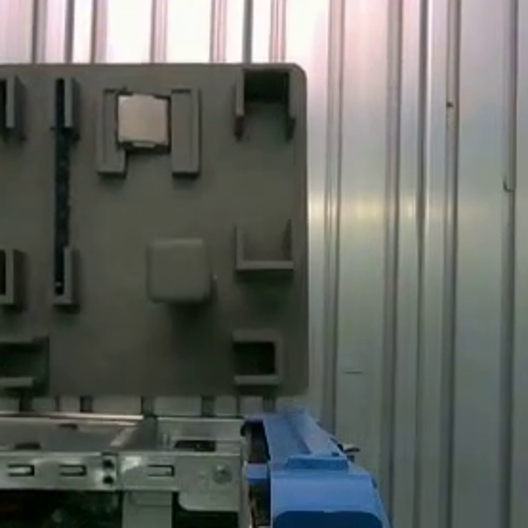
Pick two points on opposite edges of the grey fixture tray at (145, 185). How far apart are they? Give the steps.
Physical size ≈ 21.6 cm
Edges: (147, 65), (147, 395)
Size in pixels = 395 - 65 = 330 px
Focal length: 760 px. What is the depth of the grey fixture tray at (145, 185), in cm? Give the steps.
Distance = focal length × physical size / size in pixels = 760 × 21.6 / 330 = 49.7 cm
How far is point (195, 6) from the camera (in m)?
0.507
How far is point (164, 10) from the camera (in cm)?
50.6
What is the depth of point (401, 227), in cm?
50.8
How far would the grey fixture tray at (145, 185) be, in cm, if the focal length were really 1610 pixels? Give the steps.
Distance = focal length × physical size / size in pixels = 1610 × 21.6 / 330 = 105.4 cm
